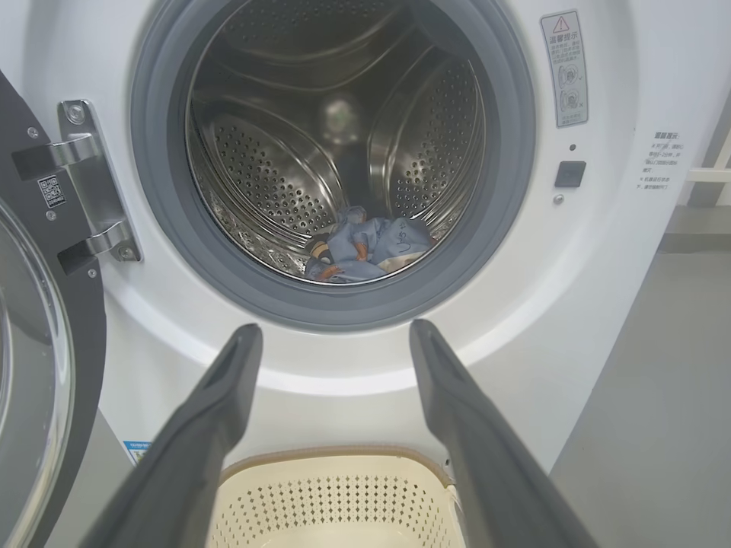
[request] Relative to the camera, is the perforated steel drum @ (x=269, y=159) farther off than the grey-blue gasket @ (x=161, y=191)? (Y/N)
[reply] Y
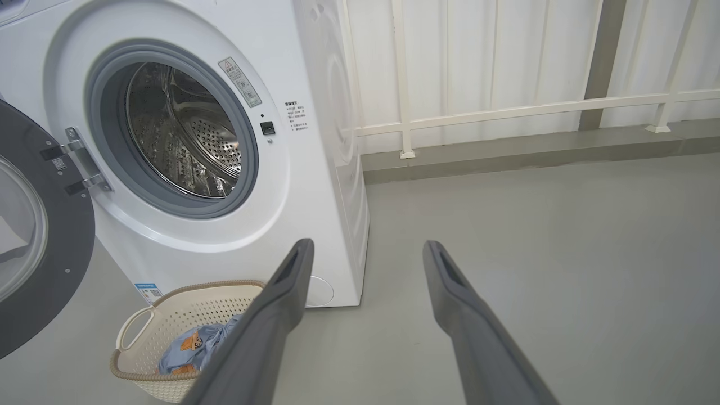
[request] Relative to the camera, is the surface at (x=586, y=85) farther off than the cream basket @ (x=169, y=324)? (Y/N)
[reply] Y
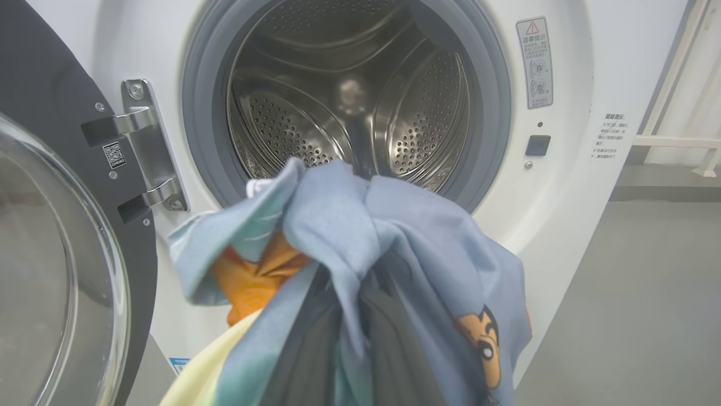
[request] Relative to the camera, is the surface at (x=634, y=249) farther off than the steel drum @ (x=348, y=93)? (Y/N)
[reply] Y
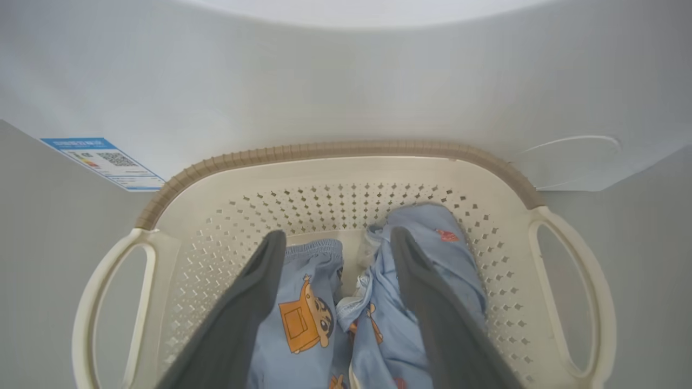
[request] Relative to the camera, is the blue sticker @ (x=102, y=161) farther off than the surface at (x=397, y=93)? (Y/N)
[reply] Y
